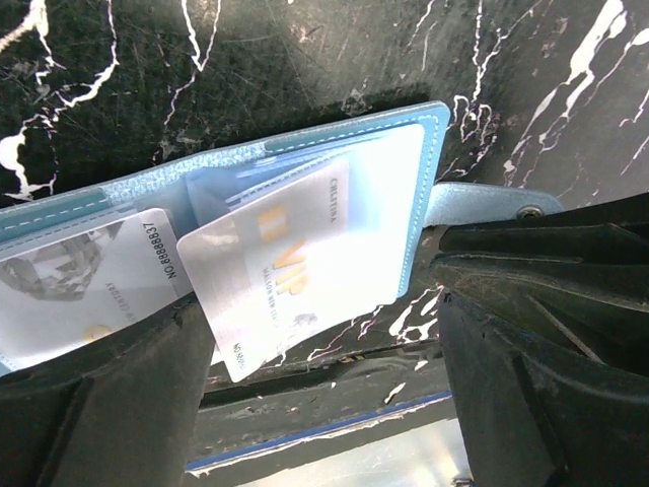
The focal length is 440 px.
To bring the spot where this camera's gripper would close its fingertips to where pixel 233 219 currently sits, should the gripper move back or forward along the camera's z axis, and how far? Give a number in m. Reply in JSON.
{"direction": "back", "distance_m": 0.024}

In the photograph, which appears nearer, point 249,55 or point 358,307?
point 249,55

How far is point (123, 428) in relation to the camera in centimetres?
8.6

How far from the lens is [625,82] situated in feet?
0.57

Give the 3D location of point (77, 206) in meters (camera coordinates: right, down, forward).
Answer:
(-0.064, -0.010, 0.114)

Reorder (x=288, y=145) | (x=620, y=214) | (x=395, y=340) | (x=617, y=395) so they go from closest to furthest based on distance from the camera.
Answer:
1. (x=617, y=395)
2. (x=288, y=145)
3. (x=620, y=214)
4. (x=395, y=340)

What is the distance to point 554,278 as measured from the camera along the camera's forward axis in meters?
0.15

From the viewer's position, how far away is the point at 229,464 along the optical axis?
283mm

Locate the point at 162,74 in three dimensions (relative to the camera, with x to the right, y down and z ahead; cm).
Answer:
(-3.8, -3.9, 10.2)

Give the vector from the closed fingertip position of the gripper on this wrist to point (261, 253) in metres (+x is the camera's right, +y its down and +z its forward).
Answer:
(-0.020, -0.016, -0.011)

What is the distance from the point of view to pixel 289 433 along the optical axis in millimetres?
297

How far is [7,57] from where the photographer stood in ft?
0.29

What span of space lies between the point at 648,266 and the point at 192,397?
5.57 inches

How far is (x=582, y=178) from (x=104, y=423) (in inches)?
8.83

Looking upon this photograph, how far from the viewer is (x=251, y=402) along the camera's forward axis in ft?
0.81

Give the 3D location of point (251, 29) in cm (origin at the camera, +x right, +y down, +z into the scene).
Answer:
(-1.7, -5.0, 10.3)

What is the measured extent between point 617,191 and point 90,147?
0.26 metres

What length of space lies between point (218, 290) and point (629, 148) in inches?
8.16

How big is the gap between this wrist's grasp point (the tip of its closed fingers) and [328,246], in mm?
19

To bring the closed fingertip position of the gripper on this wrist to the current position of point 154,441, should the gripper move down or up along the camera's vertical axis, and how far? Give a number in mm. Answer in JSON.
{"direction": "down", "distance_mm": 26}

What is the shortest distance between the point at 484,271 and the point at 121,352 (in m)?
0.13

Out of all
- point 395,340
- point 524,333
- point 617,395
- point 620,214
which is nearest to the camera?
point 617,395

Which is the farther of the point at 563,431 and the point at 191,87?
the point at 191,87

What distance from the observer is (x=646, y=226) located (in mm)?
139

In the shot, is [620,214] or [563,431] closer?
[563,431]

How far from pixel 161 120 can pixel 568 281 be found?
133mm

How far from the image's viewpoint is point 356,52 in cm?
11.8
